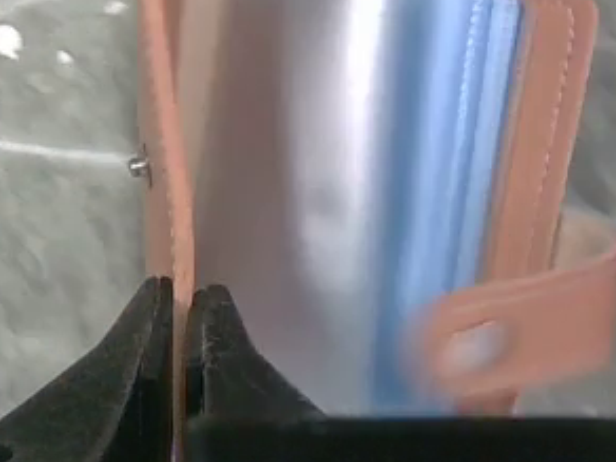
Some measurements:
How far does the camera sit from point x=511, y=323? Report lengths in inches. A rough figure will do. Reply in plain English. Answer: Along the camera's viewing axis, point x=511, y=323 is 6 in out.
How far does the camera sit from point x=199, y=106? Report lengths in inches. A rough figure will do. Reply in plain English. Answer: Along the camera's viewing axis, point x=199, y=106 is 7 in out.
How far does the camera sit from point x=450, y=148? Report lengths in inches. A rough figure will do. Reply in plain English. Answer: Along the camera's viewing axis, point x=450, y=148 is 6 in out.
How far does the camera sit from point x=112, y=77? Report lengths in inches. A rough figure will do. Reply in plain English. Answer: Along the camera's viewing axis, point x=112, y=77 is 8 in out.
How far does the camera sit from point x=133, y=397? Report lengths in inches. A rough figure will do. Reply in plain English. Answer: Along the camera's viewing axis, point x=133, y=397 is 4 in out.
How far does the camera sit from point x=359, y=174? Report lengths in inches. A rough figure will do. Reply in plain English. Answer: Along the camera's viewing axis, point x=359, y=174 is 6 in out.
